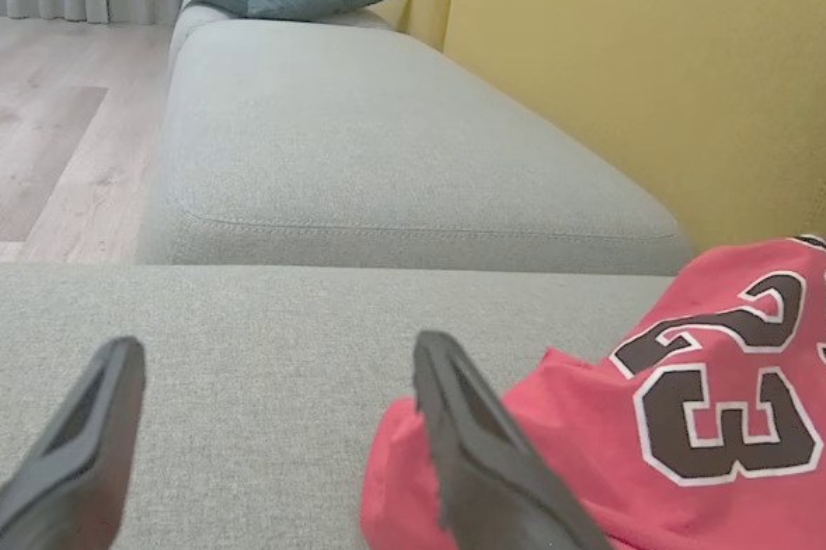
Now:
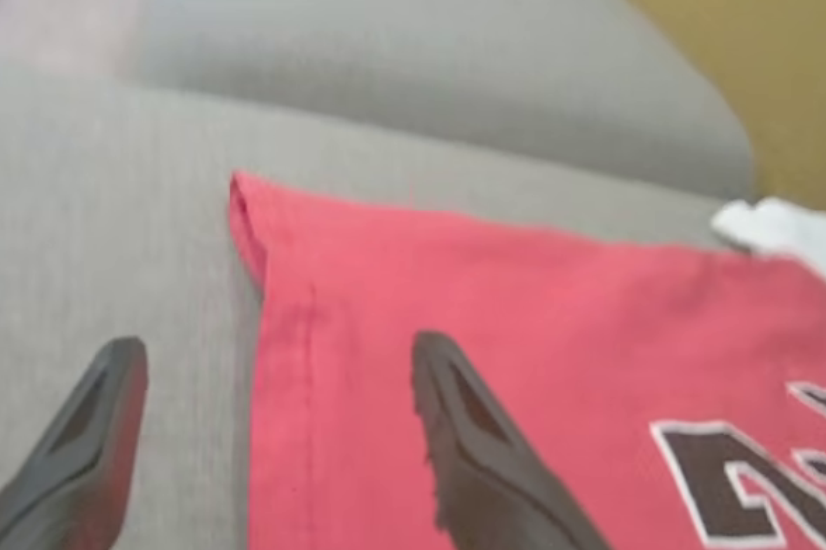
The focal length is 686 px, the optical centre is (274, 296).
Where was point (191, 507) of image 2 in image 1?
[147, 525]
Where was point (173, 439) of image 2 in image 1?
[136, 487]
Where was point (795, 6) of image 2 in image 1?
[687, 105]
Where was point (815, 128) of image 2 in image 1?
[729, 200]
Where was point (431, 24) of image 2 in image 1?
[368, 180]
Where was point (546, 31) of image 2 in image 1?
[470, 167]
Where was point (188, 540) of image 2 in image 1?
[144, 545]
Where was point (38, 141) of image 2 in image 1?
[48, 312]
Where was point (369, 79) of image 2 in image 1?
[322, 230]
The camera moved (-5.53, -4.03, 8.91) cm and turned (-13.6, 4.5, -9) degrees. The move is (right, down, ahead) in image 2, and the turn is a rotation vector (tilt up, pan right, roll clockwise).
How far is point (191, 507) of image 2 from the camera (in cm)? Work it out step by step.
Same point in image 1: (147, 525)
Lens distortion: small
With the camera's turn undone = (147, 525) rotated by (13.6, -4.5, 9) degrees = (76, 332)
Parallax in y = 332 − 507 = -175 px
Pixels from centre = 332 − 296 = 36 px
Depth = (focal length × move down − pixels from centre × move ahead) ÷ parallax = (686 × (-4.03) − 36 × 8.91) ÷ (-175) = (-2764.58 − 320.76) ÷ (-175) = -3085.34 ÷ (-175) = 17.6 cm
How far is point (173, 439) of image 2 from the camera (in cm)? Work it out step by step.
Same point in image 1: (136, 487)
Lens distortion: small
With the camera's turn undone = (136, 487) rotated by (13.6, -4.5, 9) degrees = (69, 295)
Parallax in y = 295 − 439 = -144 px
Pixels from centre = 295 − 296 = -1 px
Depth = (focal length × move down − pixels from centre × move ahead) ÷ parallax = (686 × (-4.03) − (-1) × 8.91) ÷ (-144) = (-2764.58 − (-8.91)) ÷ (-144) = -2755.67 ÷ (-144) = 19.1 cm
